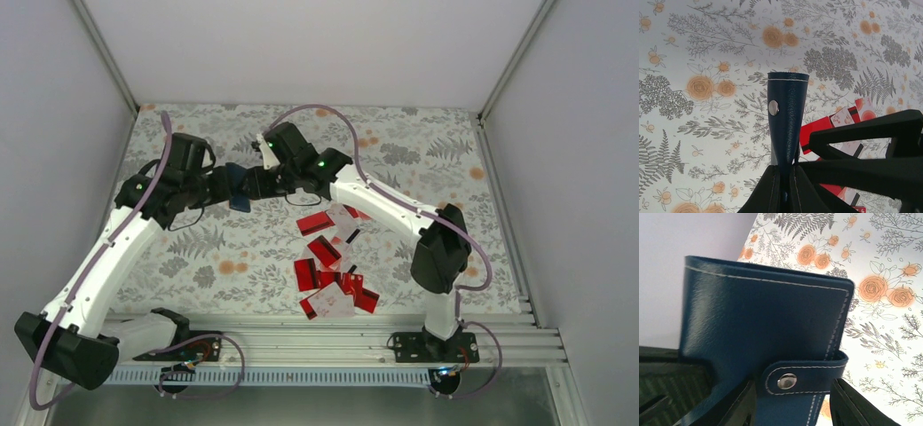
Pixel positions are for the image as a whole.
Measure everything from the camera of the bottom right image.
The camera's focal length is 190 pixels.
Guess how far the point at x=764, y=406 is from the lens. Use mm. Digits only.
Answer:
96
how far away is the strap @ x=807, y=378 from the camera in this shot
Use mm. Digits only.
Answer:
93
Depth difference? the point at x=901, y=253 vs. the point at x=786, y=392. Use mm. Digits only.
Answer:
167
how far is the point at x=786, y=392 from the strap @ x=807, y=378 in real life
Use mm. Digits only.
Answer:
12
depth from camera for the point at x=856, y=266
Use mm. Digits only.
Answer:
298
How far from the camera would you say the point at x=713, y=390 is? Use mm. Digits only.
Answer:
87
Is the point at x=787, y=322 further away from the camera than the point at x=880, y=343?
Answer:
No
